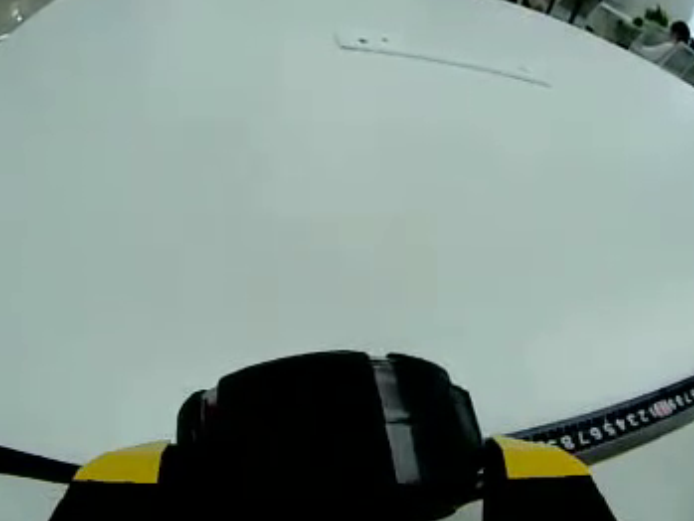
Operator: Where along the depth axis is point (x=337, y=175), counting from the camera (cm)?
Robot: 26.8
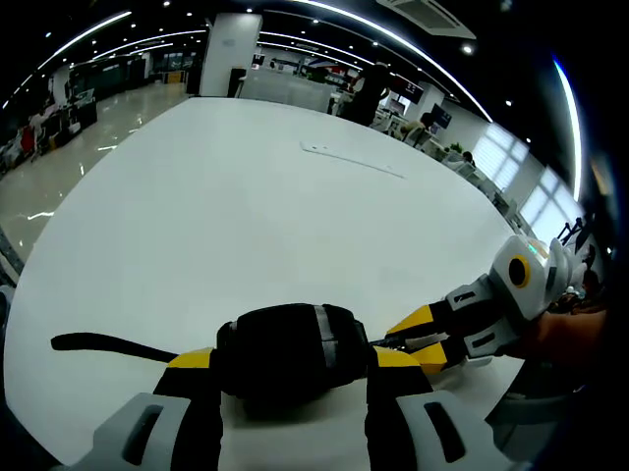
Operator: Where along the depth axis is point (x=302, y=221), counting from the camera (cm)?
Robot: 26.2
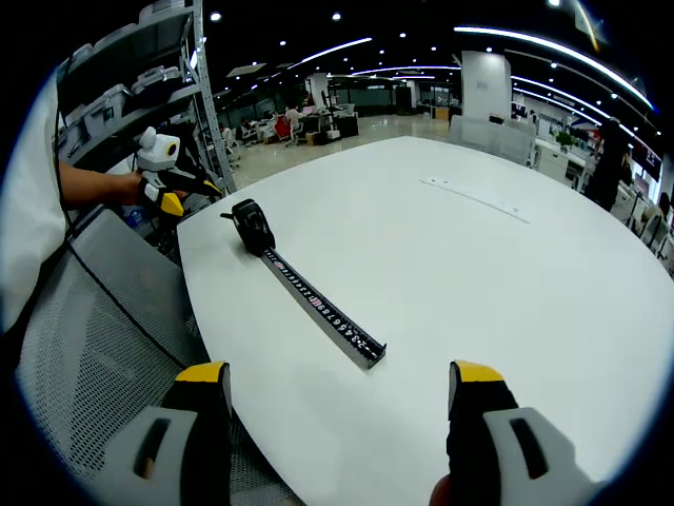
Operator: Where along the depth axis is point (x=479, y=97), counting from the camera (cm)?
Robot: 340.6
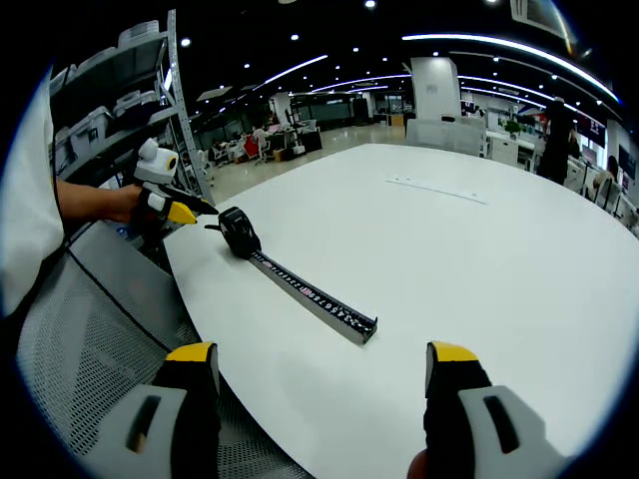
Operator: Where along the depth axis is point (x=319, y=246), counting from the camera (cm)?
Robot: 36.3
